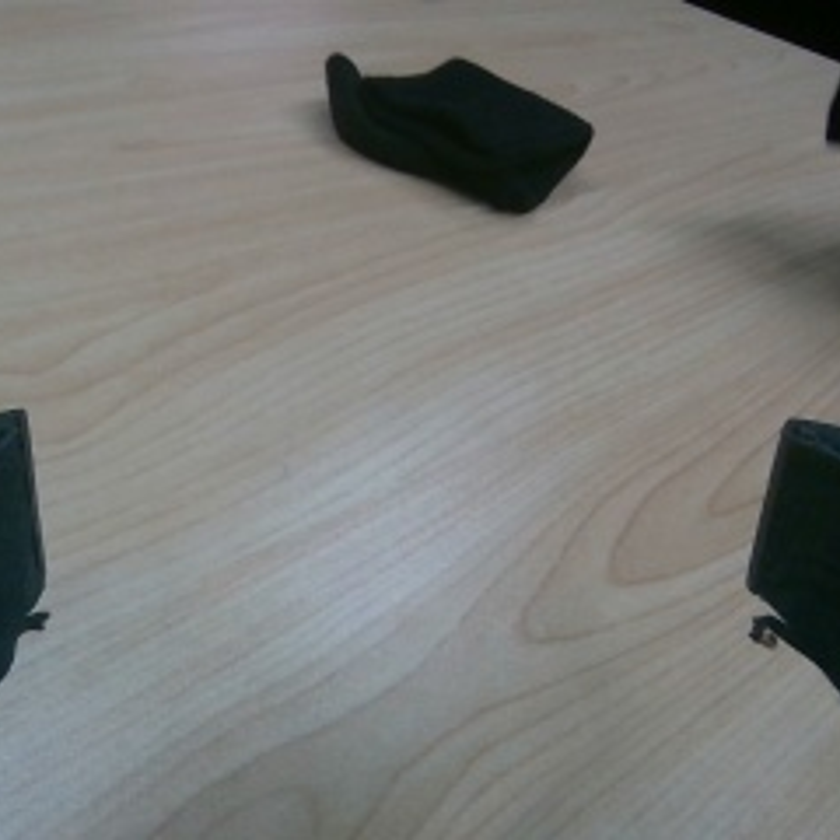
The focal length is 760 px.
[request] Give an estimate of the overall length of the small black sock at (453, 127). (in centimeters) Just the number.
[reply] 10.3
